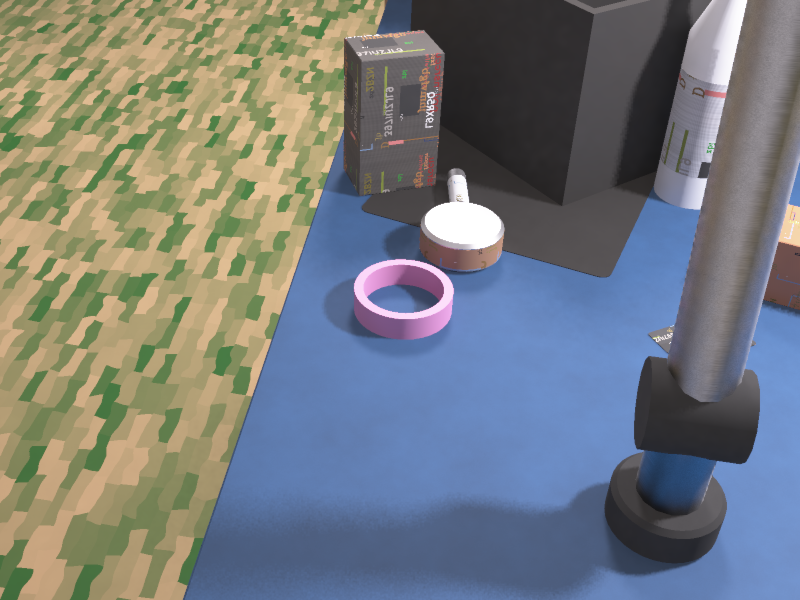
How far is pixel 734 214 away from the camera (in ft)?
1.87

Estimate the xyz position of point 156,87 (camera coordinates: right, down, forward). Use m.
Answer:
(-0.687, -0.600, 2.720)

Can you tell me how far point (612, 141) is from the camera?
1.06m

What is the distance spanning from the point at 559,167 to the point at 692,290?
0.47 meters

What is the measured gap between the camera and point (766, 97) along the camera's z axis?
1.768 feet

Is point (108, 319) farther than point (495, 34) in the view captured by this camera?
Yes

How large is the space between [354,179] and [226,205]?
121.8cm

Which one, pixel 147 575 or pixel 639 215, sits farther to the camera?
pixel 147 575

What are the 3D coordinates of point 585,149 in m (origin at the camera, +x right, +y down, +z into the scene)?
(0.201, -0.163, 1.045)

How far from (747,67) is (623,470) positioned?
1.024 feet

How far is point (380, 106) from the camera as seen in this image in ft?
3.33

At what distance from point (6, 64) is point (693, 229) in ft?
7.75

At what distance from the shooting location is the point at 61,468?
1586 millimetres

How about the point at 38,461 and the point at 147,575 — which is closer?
the point at 147,575

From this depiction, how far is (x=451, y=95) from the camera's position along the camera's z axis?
1178 mm

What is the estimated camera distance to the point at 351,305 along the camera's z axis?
91.8 cm

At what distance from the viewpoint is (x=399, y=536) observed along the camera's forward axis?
0.70 metres
